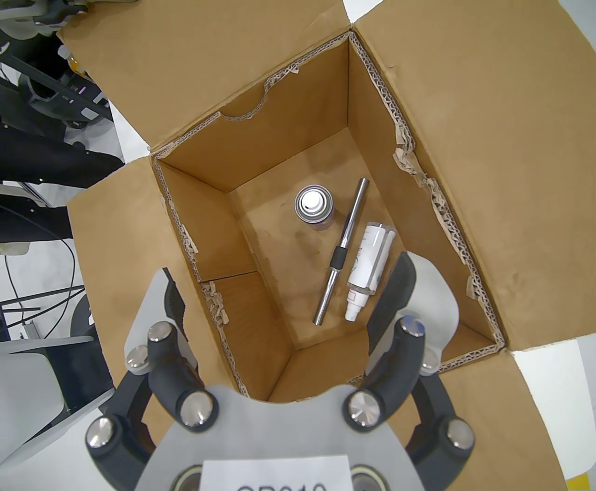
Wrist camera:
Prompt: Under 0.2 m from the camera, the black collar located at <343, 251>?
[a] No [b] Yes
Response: a

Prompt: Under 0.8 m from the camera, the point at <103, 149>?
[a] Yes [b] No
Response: b

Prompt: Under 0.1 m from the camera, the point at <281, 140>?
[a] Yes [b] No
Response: b

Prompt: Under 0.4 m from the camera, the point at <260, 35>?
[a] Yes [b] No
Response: a

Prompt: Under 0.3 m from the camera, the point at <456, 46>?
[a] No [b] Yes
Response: b

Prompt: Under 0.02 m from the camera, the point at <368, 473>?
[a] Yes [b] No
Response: b

